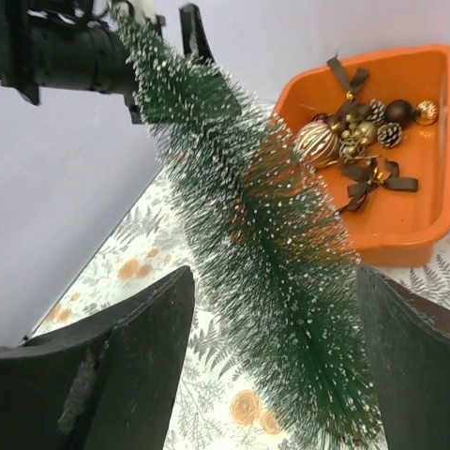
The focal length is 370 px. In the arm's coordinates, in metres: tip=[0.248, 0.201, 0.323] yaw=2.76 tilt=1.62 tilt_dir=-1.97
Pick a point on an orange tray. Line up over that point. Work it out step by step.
Orange tray: pixel (403, 215)
Going straight down, the gripper lands at: (399, 445)
Offset right in the picture ≈ 0.069 m
Offset up in the picture ≈ 0.277 m
Picture right, in the arm's axes = (cos(yaw), sin(yaw)) = (cos(2.76), sin(2.76)) = (-0.928, 0.372)
Picture up, in the arm's axes = (-sin(yaw), cos(yaw)) = (-0.372, -0.928)
Move = offset right × picture right + offset up × picture up = 0.069 × (-0.928, 0.372) + 0.277 × (-0.372, -0.928) = (-0.167, -0.231) m
Goal = tip + move = (0.248, 0.201) + (-0.167, -0.231) = (0.081, -0.030) m
Distance to move = √((-0.167)² + (-0.231)²) = 0.285 m
Already lined up (within 0.02 m)? 0.285 ≥ 0.02, so no
